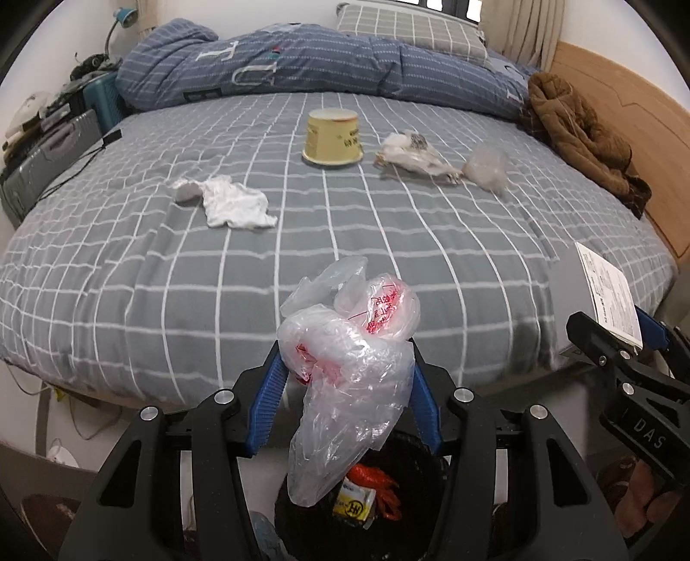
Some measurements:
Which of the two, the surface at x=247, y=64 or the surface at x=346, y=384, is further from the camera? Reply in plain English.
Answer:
It would be the surface at x=247, y=64.
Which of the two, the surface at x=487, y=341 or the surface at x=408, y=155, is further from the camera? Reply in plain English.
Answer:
It would be the surface at x=408, y=155.
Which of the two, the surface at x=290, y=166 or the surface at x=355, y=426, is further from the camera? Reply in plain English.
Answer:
It would be the surface at x=290, y=166.
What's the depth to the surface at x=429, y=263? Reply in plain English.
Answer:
22.1 cm.
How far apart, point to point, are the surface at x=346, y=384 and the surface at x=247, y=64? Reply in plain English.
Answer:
They're about 93.9 cm apart.
